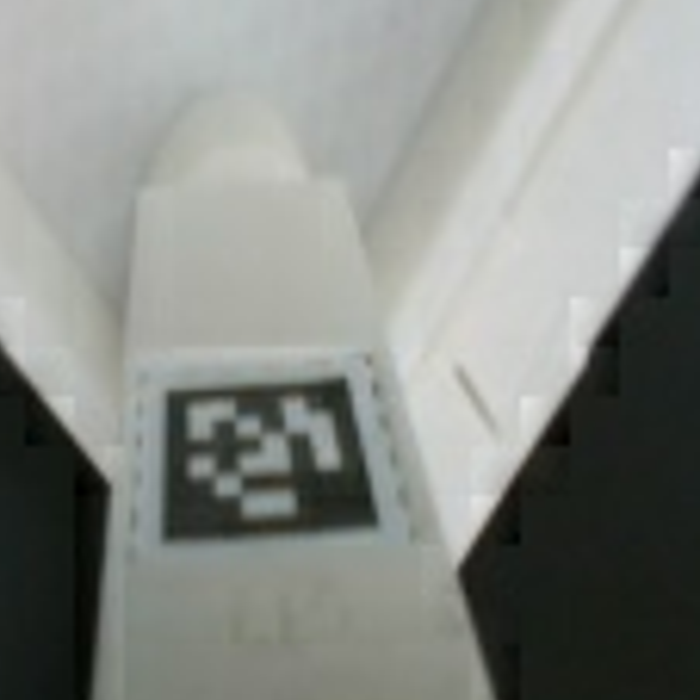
depth reading for the spot at pixel 281,46 ... 17.8 centimeters
the spot at pixel 610,52 → the spot at pixel 114,399 length ... 8.6 centimeters
the spot at pixel 15,418 depth (from camera) ... 18.2 centimeters
estimated depth of the spot at pixel 678,27 ... 16.3 centimeters
depth reading for the spot at pixel 610,52 ... 16.2 centimeters
